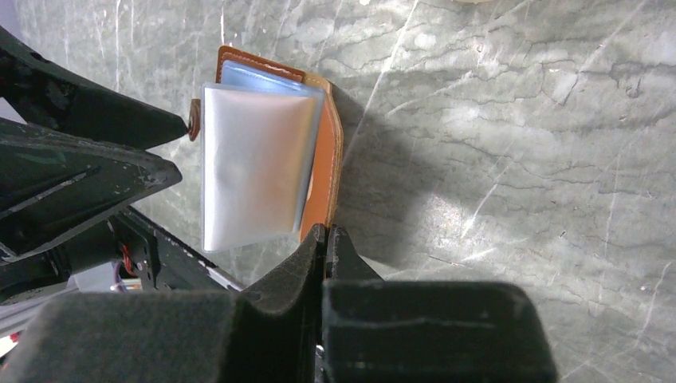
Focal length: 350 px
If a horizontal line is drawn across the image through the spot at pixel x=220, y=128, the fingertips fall below it.
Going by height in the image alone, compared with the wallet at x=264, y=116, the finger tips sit lower.
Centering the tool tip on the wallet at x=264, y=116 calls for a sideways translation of 36 mm to the left.
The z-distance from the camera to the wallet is 179 mm.
